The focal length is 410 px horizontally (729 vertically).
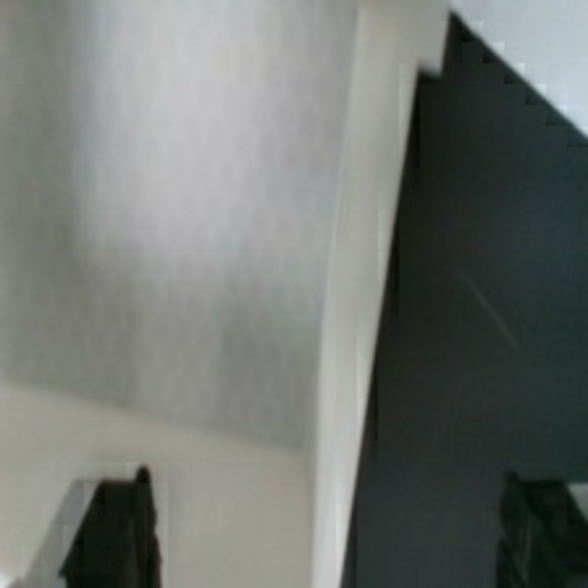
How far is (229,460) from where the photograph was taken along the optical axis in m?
0.142

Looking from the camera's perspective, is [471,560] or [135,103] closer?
[135,103]

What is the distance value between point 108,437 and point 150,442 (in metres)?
0.013

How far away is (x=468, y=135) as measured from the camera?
12.0 centimetres

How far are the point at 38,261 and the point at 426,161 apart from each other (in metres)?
0.121

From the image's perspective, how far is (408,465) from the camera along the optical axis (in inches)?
5.59

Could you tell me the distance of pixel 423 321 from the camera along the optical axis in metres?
0.132

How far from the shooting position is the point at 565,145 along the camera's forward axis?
0.121 m

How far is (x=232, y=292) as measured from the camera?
0.437 feet

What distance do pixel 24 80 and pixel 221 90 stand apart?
0.187 feet

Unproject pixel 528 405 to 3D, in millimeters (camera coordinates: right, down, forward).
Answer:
(77, 22, 138)

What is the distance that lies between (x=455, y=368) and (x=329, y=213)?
1.98 inches

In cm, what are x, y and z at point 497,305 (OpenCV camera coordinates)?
(6.3, 0.3, 13.1)

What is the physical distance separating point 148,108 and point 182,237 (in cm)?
2.3

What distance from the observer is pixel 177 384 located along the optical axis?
0.457 feet

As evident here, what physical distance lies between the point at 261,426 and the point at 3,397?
8.5cm

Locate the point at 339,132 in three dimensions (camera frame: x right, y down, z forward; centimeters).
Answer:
(1.2, -2.6, 12.3)

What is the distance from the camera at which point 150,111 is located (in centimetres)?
12.2

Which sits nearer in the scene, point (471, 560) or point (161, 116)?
point (161, 116)

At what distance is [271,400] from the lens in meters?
0.141
